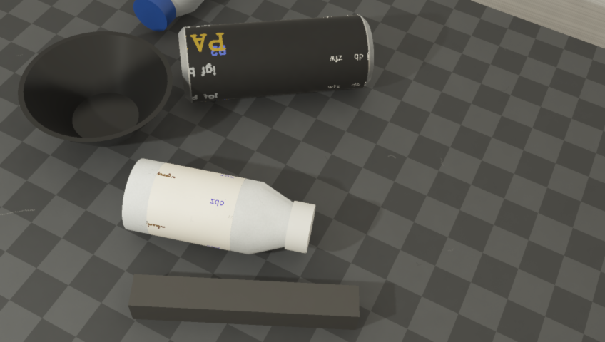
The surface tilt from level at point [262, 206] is 25 degrees.
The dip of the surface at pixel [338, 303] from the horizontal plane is 0 degrees.
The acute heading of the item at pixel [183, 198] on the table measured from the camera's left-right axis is 11 degrees.
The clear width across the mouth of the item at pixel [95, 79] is 0.092 metres.
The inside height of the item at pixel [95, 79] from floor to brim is 0.034 metres.
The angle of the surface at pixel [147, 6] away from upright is 0 degrees.
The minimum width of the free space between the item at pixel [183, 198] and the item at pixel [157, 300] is 0.018 metres.
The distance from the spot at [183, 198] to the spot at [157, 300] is 0.060 metres.
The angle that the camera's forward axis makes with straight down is 36 degrees.
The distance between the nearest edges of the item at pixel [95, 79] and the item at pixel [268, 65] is 0.007 metres.
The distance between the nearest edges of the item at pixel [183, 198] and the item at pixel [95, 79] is 0.018 metres.
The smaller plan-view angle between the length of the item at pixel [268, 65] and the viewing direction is 76 degrees.
